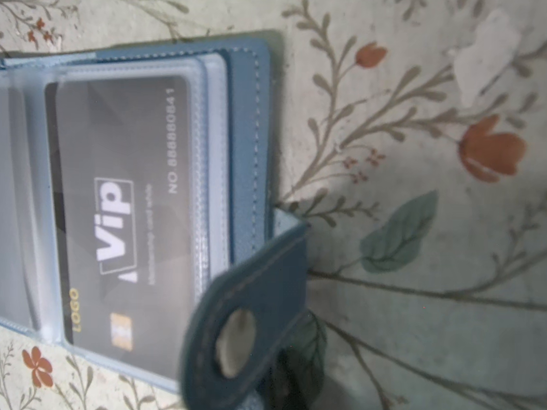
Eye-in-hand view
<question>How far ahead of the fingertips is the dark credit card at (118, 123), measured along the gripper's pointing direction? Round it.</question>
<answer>Approx. 3 cm</answer>
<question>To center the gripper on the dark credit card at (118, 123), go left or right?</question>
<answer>Left</answer>
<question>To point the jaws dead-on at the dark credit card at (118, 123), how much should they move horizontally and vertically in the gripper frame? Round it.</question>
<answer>Left by 4 cm and up by 6 cm</answer>
